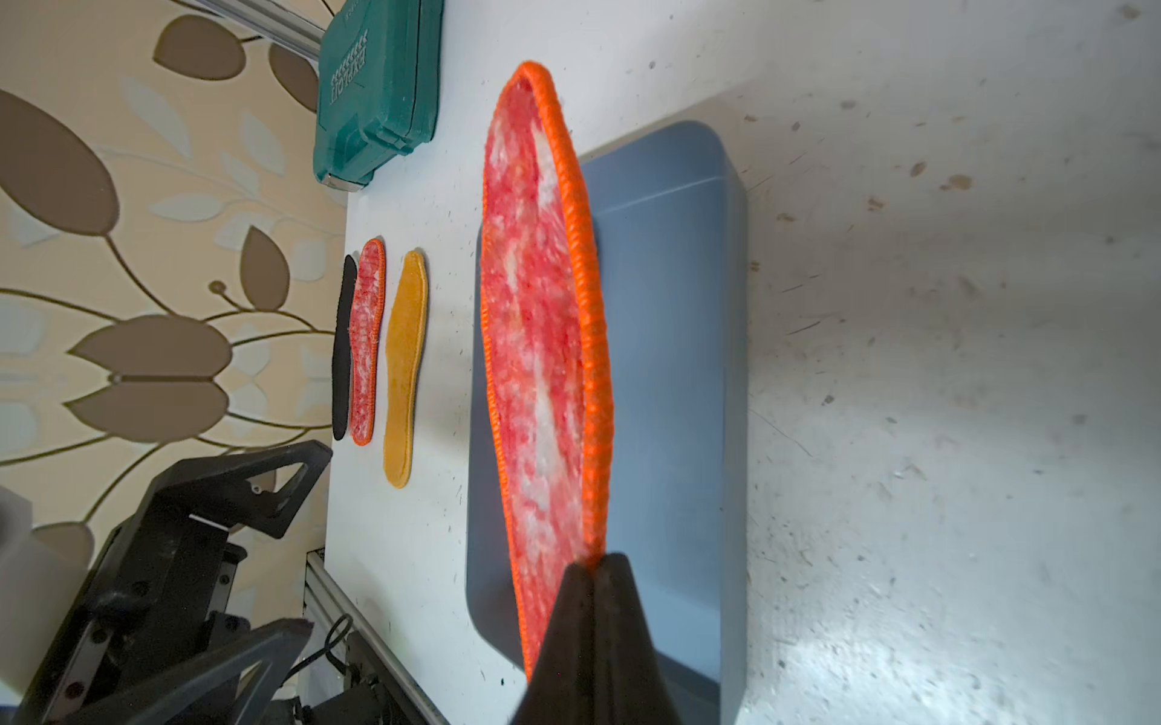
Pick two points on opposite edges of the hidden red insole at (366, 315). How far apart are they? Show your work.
Physical span ≈ 23.9 cm
Edge pixels: (355, 443), (373, 239)
Span in pixels = √((373 − 355)² + (443 − 239)²) = 205 px
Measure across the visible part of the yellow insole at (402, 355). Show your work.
Physical span ≈ 23.5 cm
Edge pixels: (389, 481), (414, 249)
Span in pixels = √((414 − 389)² + (481 − 249)²) = 233 px
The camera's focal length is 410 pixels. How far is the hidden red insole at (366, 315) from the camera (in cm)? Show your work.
Distance from the camera = focal length × physical span ÷ span in pixels = 410 × 23.9 ÷ 205 = 47.8 cm
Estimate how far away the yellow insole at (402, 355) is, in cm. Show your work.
Distance from the camera = focal length × physical span ÷ span in pixels = 410 × 23.5 ÷ 233 = 41.4 cm
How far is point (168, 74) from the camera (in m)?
0.511
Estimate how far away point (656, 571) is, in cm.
21.4
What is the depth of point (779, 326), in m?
0.187
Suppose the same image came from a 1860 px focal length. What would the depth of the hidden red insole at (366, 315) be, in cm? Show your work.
Distance from the camera = focal length × physical span ÷ span in pixels = 1860 × 23.9 ÷ 205 = 216.8 cm
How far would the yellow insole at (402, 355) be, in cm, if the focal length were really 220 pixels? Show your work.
Distance from the camera = focal length × physical span ÷ span in pixels = 220 × 23.5 ÷ 233 = 22.2 cm
